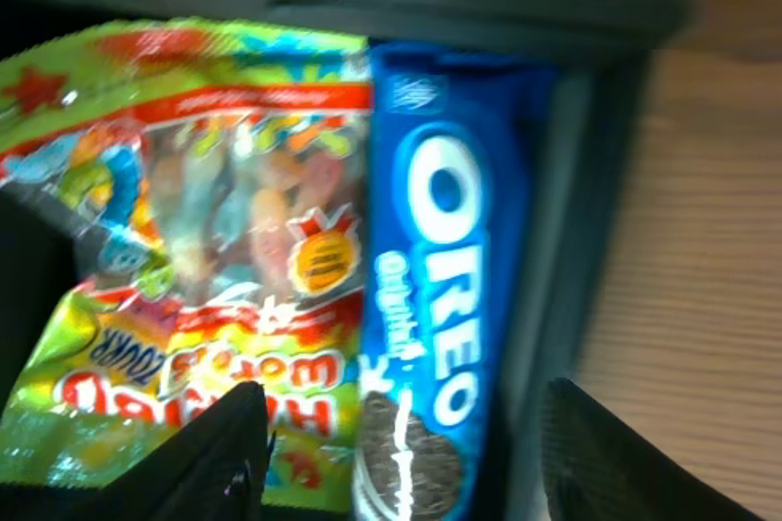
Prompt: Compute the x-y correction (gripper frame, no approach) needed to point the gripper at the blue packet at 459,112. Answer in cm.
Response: 1.7 cm right, 4.1 cm up

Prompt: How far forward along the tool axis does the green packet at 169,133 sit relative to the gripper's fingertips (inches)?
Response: 3.7 in

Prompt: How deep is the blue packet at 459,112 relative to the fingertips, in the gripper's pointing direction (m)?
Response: 0.075 m

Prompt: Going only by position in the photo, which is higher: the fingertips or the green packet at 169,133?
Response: the green packet at 169,133

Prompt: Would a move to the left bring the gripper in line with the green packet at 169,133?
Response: yes

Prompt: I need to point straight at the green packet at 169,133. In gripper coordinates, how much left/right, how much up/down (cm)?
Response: 7.5 cm left, 3.0 cm up

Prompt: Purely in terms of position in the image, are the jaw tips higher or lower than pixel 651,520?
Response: higher

